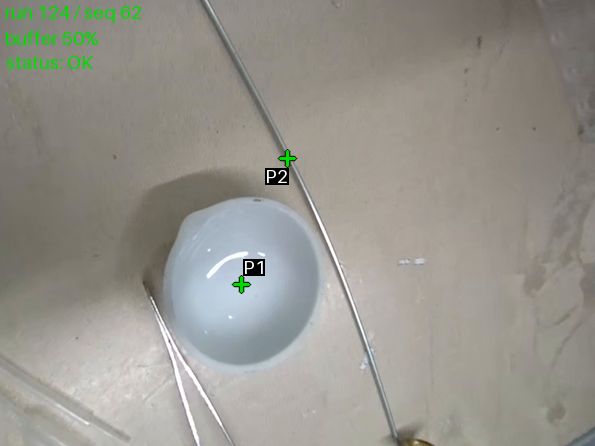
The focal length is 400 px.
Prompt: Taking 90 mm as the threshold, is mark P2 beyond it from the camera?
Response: yep

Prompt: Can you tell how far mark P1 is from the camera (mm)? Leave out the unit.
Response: 164

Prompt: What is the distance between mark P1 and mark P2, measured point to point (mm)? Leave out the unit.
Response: 56

